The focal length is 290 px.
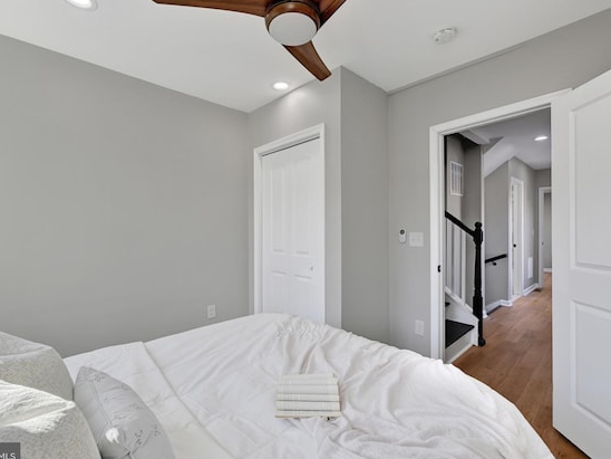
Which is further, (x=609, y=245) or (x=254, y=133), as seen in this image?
(x=254, y=133)

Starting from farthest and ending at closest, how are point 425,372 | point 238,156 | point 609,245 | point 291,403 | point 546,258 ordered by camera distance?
point 546,258
point 238,156
point 609,245
point 425,372
point 291,403

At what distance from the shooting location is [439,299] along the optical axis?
8.21 ft

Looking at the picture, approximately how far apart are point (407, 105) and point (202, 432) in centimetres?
274

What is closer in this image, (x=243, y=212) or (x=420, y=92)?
(x=420, y=92)

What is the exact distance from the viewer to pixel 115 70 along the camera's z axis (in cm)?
233

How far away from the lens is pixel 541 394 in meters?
2.24

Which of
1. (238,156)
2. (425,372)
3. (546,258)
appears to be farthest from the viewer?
(546,258)

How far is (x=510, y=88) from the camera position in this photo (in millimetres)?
2092

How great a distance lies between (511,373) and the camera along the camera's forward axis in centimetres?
257

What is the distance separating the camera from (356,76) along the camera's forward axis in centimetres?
241

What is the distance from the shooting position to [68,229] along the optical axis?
2.12 meters

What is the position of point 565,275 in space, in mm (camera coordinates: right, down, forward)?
(1562, 274, 1804)

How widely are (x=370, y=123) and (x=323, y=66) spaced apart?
1.07m

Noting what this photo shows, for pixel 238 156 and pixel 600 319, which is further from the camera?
pixel 238 156

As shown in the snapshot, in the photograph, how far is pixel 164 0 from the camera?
1131 mm

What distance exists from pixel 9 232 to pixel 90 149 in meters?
0.77

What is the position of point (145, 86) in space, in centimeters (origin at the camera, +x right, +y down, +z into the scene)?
(-137, -122, 249)

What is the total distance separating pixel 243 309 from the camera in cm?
315

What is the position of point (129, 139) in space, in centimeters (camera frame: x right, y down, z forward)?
(-145, -75, 240)

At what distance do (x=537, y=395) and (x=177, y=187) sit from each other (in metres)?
3.36

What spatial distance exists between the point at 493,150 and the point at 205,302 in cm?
427

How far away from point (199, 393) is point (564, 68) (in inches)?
107
